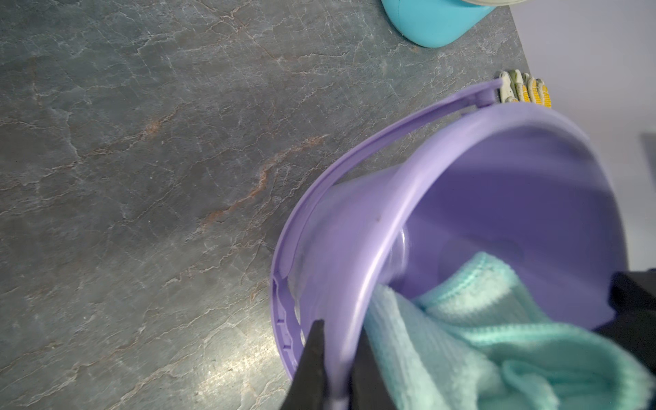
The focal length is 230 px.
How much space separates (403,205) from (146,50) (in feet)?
1.00

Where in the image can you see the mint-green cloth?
(461, 348)

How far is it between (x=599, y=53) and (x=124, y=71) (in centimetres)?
73.9

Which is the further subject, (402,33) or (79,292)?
(402,33)

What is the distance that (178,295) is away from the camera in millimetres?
221

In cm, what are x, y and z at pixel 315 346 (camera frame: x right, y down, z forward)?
(-0.5, 4.5, 7.7)

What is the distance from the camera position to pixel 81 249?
0.20 meters

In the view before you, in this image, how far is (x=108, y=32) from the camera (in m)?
0.22

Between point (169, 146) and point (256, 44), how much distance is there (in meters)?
0.15

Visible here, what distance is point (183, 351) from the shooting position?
0.22 m

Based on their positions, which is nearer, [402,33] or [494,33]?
[402,33]

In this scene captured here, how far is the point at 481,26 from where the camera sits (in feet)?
1.47

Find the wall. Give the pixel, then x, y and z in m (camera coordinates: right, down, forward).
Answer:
(588,62), at (0.490, -0.249, 0.435)

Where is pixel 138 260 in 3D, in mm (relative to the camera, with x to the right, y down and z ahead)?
(-178, 50, 213)

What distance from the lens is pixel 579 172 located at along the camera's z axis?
0.11 meters

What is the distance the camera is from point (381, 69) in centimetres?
34.2

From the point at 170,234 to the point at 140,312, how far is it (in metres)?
0.07

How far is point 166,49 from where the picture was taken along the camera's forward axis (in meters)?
0.24

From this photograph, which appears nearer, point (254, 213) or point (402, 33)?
point (254, 213)
